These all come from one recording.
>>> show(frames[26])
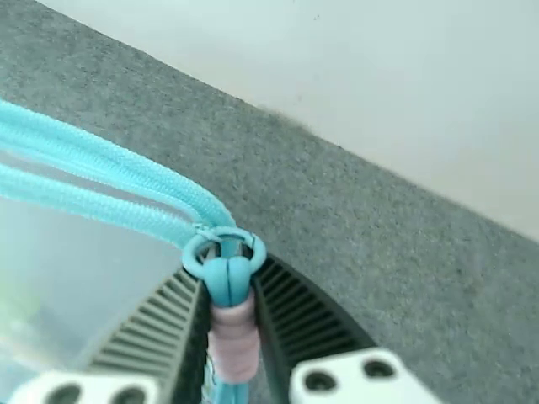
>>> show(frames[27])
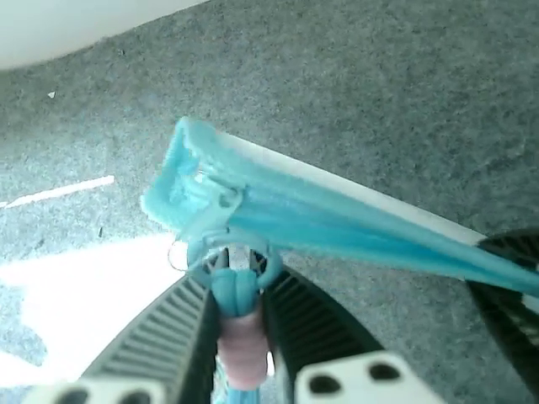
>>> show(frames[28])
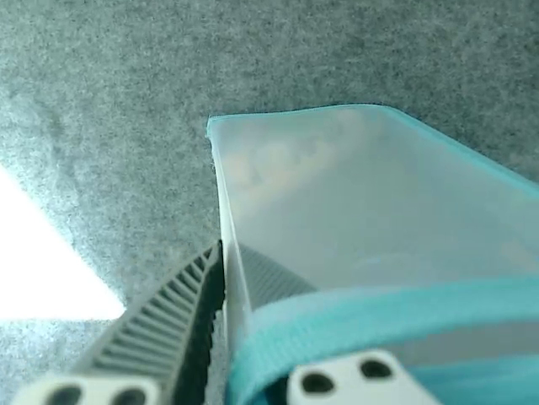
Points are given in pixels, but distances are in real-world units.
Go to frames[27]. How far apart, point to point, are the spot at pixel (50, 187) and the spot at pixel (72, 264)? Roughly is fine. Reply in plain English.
Roughly 8 centimeters in a straight line.
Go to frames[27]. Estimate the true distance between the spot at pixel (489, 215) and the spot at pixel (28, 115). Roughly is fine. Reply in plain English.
About 45 centimeters.
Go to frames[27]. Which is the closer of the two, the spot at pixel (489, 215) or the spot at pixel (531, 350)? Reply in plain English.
The spot at pixel (531, 350) is closer.
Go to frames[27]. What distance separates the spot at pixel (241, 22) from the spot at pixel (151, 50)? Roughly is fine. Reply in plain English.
Straight line: 10 centimeters.
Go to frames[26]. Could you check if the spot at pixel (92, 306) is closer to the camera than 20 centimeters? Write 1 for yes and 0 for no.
0
